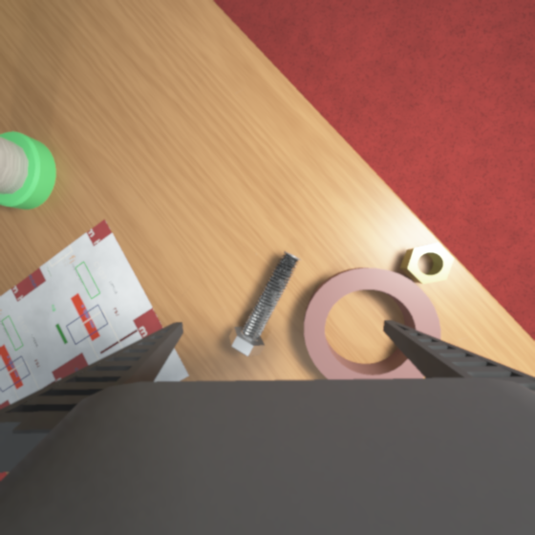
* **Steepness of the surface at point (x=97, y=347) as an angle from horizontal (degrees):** 0°
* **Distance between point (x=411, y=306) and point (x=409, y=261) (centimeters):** 3.9 cm
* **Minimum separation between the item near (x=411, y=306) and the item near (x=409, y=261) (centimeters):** 0.6 cm
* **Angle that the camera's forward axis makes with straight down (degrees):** 10°
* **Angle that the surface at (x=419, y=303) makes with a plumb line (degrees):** 90°
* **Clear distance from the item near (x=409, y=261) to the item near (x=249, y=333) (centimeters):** 9.3 cm
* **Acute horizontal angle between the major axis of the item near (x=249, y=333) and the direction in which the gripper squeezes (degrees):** 62°
